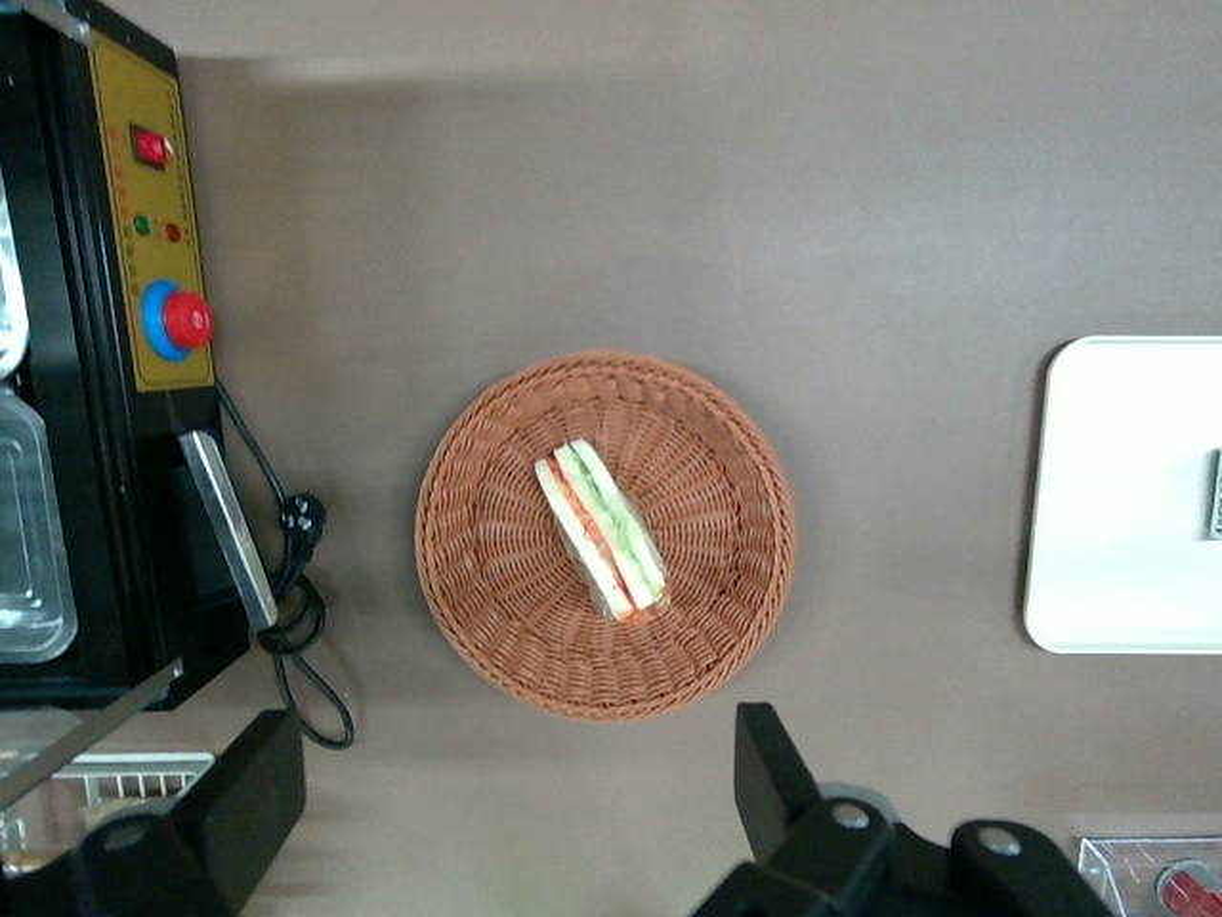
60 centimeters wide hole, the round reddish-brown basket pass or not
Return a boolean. True
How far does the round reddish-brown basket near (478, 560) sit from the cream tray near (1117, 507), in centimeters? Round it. 53 centimeters.
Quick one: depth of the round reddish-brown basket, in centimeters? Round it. 62 centimeters.
